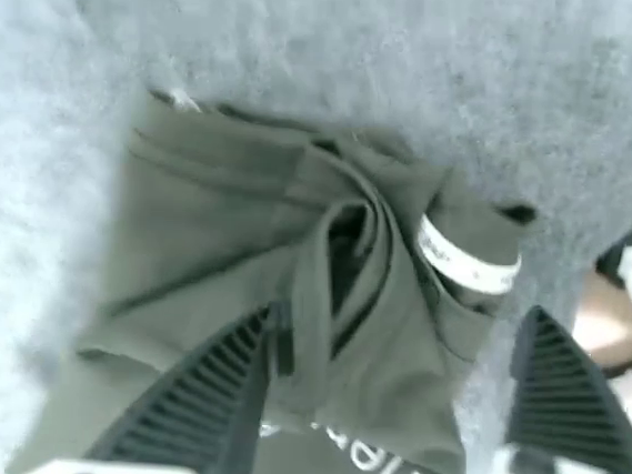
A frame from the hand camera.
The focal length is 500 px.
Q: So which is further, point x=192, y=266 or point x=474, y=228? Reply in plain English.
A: In this photo, of point x=192, y=266 and point x=474, y=228, the more distant one is point x=192, y=266.
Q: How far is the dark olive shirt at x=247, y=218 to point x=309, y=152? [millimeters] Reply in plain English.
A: The actual distance between the dark olive shirt at x=247, y=218 and point x=309, y=152 is close to 32 mm.
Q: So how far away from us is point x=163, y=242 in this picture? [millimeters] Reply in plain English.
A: Relative to the camera, point x=163, y=242 sits at a depth of 177 mm.
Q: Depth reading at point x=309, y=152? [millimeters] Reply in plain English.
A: From the lens, point x=309, y=152 is about 161 mm away.
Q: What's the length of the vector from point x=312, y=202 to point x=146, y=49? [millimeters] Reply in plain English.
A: The estimated distance from point x=146, y=49 to point x=312, y=202 is 80 mm.
